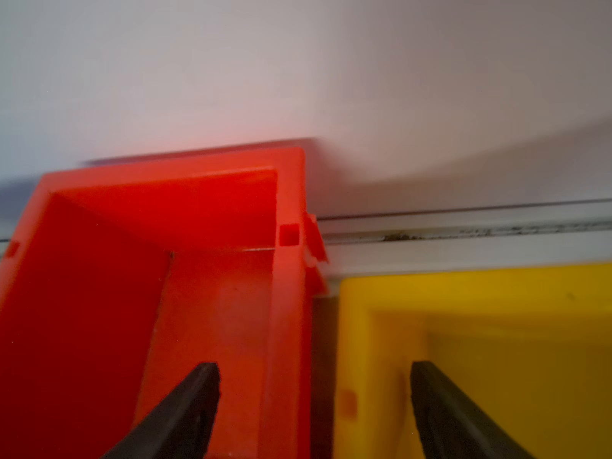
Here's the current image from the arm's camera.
The spot at pixel 50,81 — depth? Report lengths in cm. Leave out the unit.
Answer:
9.3
The spot at pixel 97,88 from the spot at pixel 50,81, distance? Report lengths in cm. Leave out the unit.
Answer:
1.6
Which of the spot at pixel 97,88 and the spot at pixel 461,30 is at the front, depth-wise?
Answer:
spot at pixel 461,30
For this image, determine the depth of the spot at pixel 222,430. Report lengths in cm. Leave out the unit.
Answer:
13.2
